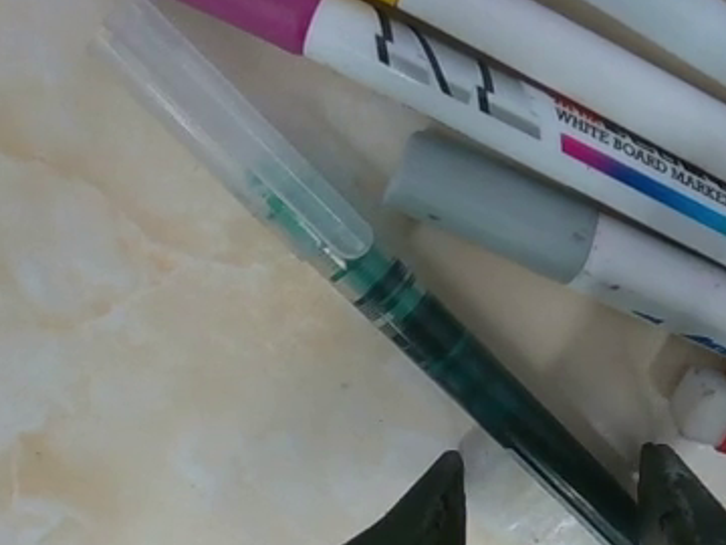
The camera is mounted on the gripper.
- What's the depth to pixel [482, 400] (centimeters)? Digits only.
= 13
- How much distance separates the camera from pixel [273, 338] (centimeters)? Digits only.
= 15
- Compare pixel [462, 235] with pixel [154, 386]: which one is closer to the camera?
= pixel [462, 235]
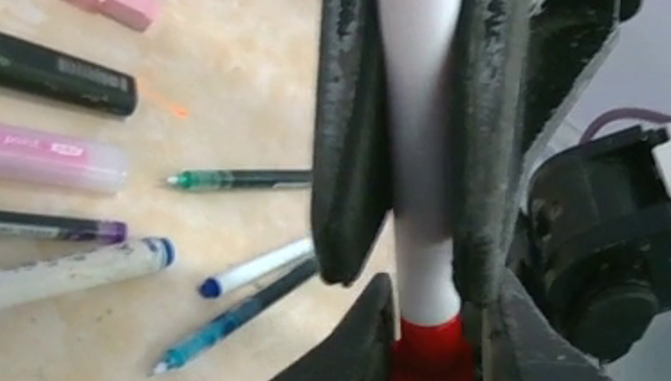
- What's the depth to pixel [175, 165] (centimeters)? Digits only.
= 40
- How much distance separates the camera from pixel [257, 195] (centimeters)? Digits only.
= 42
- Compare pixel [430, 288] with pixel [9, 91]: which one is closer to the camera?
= pixel [430, 288]
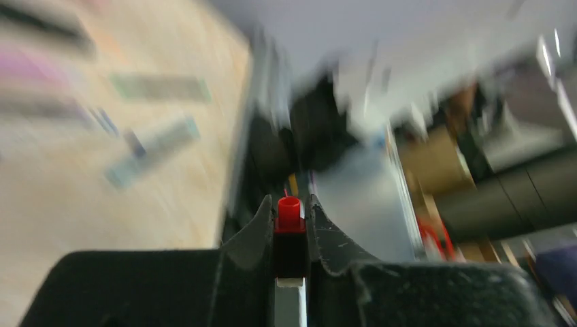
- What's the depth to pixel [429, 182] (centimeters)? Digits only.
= 341
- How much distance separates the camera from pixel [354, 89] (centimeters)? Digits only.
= 27
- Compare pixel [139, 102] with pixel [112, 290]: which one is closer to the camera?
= pixel [112, 290]
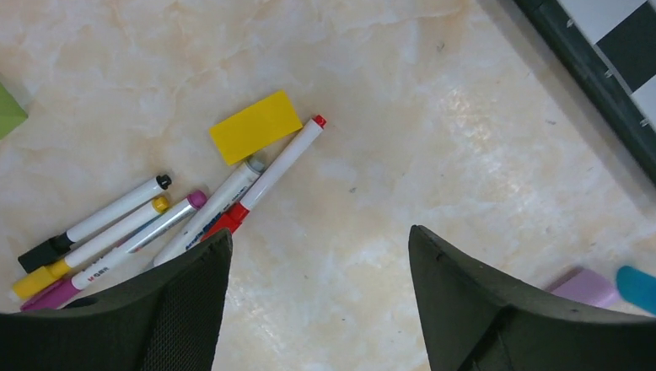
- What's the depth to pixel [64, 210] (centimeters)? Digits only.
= 23
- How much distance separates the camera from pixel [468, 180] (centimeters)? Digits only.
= 23
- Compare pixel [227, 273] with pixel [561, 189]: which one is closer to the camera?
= pixel [227, 273]
